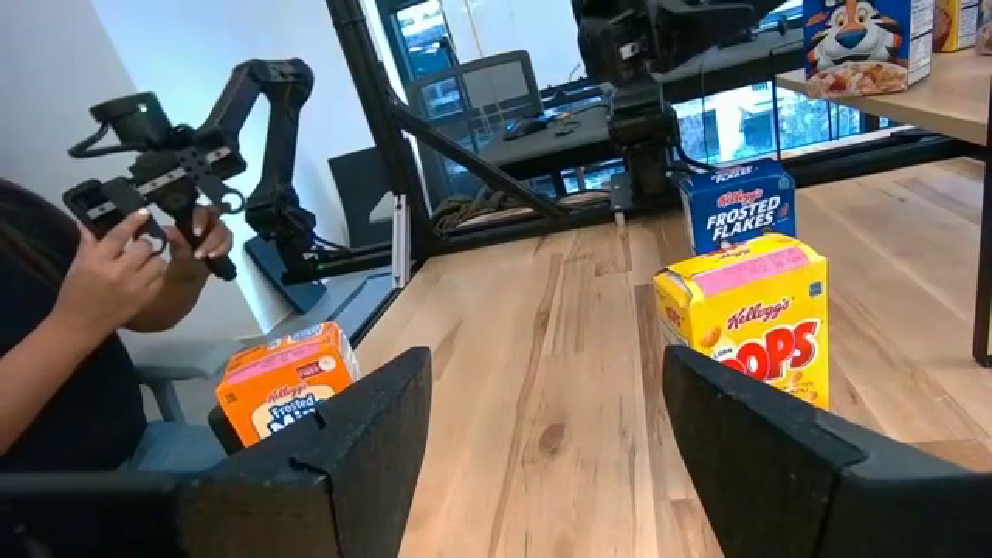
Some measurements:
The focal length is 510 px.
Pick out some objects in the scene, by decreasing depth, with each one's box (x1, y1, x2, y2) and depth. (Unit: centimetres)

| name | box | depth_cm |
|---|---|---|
| black office chair | [406, 51, 544, 208] | 186.9 |
| blue cereal box | [680, 160, 795, 254] | 37.5 |
| wooden shelf | [777, 50, 992, 146] | 31.8 |
| orange cereal box | [215, 322, 358, 446] | 29.3 |
| yellow cereal box | [654, 234, 829, 409] | 24.2 |

